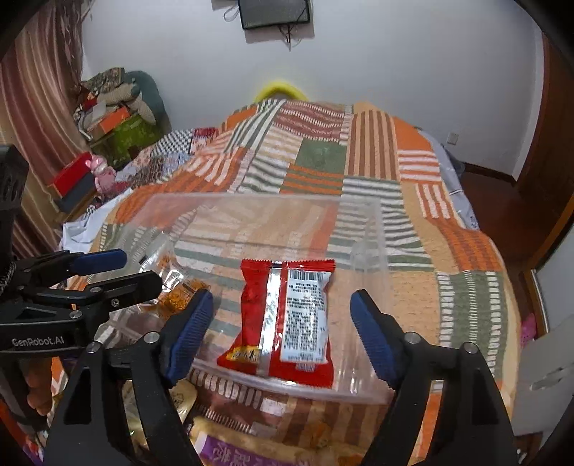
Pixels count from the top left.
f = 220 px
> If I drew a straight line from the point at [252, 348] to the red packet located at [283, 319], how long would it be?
1.3 inches
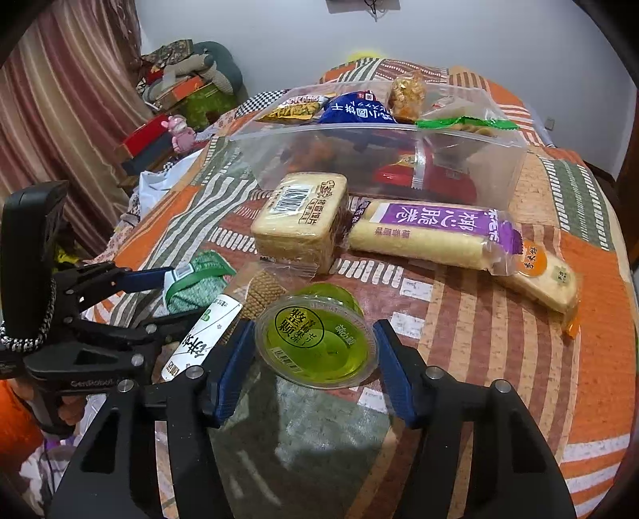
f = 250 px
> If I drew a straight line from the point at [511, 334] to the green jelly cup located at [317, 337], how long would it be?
4.5 inches
